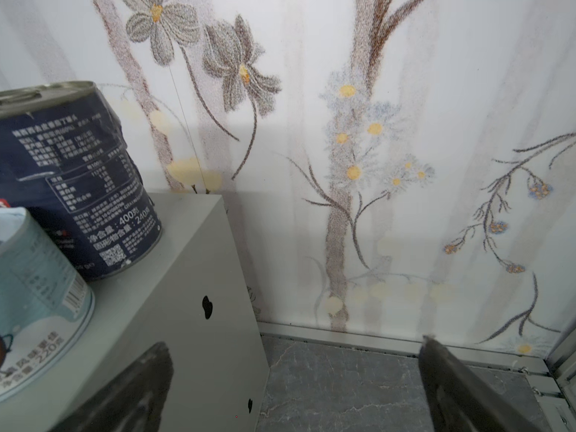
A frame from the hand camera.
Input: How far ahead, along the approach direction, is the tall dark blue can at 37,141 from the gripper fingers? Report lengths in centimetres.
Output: 6.7
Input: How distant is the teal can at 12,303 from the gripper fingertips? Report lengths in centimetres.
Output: 13.1
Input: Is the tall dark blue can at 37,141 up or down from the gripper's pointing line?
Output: up
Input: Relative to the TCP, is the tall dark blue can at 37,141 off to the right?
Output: no
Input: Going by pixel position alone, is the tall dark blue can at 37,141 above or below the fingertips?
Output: above
